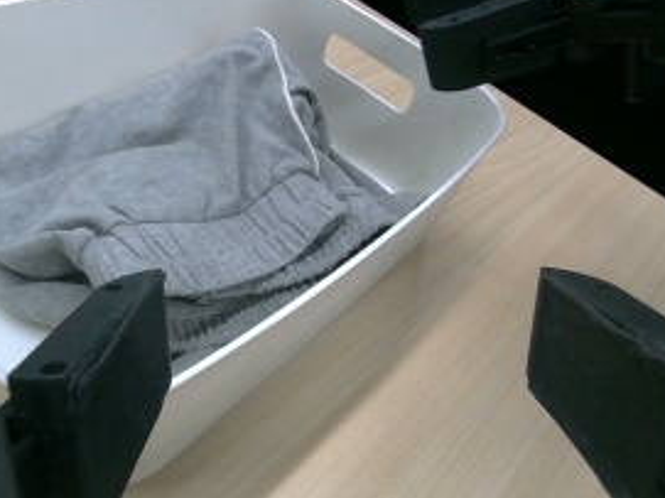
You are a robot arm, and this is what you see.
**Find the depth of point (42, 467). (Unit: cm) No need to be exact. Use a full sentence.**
In camera coordinates, point (42, 467) has a depth of 7 centimeters.

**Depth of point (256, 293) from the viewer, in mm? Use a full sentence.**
The distance between the lens and point (256, 293) is 253 millimeters.

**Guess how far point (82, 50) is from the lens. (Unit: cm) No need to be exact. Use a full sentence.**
Measured from the camera, point (82, 50) is 28 centimeters away.

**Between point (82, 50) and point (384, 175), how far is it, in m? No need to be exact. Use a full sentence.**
The actual distance between point (384, 175) and point (82, 50) is close to 0.19 meters.

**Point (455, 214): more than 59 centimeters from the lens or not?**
No.

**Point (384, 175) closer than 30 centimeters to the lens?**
No.

